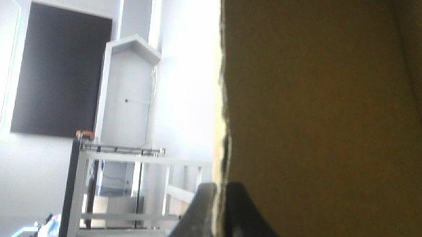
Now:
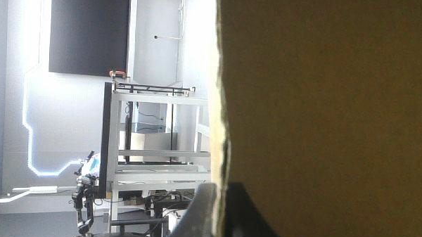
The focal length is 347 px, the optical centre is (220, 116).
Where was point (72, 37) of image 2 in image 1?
[39, 97]
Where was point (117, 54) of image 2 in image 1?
[85, 115]
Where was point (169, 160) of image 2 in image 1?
[134, 225]
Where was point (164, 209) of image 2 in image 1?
out of view
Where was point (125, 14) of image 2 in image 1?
[97, 76]
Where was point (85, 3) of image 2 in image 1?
[57, 64]
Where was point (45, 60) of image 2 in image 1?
[7, 121]
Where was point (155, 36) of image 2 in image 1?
[126, 100]
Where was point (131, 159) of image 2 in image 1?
[92, 224]
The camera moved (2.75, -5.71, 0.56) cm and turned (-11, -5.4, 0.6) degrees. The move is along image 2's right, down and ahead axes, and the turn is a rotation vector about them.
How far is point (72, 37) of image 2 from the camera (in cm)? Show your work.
Match in image 1: (39, 97)
Lens distortion: small
Without the rotation = (39, 97) rotated by (11, 5.4, -0.6) degrees = (74, 33)
Disparity in y = 33 − 37 = -4 px, too small to triangulate
Depth by eye ≈ 379.5 cm
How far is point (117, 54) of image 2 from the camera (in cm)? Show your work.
Match in image 1: (85, 115)
Lens distortion: small
Without the rotation = (85, 115) rotated by (11, 5.4, -0.6) degrees = (119, 50)
Disparity in y = 50 − 54 = -4 px, too small to triangulate
Depth by eye ≈ 391.5 cm
